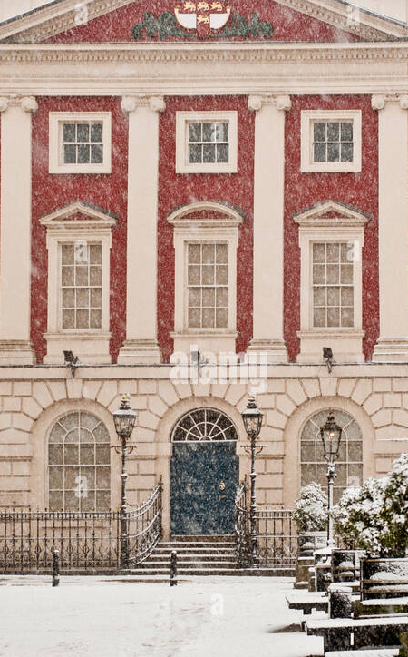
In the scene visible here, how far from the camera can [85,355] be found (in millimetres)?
30906

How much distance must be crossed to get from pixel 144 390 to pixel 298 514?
5.59 meters

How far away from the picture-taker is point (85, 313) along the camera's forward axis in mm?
31211

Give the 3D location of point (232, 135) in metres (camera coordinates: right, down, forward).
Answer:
(0.72, -4.83, 31.45)

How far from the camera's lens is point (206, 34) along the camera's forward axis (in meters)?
31.2

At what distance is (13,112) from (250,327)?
8065mm

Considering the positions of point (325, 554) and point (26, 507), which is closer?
point (325, 554)

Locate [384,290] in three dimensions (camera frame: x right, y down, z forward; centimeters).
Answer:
(449, -93, 3077)

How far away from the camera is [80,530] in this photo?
98.6 ft

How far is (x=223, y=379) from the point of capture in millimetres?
30637

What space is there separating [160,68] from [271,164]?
3.67m

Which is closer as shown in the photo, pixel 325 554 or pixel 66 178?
pixel 325 554

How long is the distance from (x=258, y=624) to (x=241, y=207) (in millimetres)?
15482

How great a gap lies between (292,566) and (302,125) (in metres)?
11.0

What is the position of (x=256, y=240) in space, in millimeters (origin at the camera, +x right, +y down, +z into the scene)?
(1301, -2196, 31018)

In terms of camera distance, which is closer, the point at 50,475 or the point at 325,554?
the point at 325,554

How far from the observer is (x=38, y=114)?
3167 centimetres

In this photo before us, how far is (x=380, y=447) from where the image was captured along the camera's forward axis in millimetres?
30073

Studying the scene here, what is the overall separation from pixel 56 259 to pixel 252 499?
26.1 ft

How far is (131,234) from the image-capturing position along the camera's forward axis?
3114 cm

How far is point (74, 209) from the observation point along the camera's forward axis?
31.3 meters
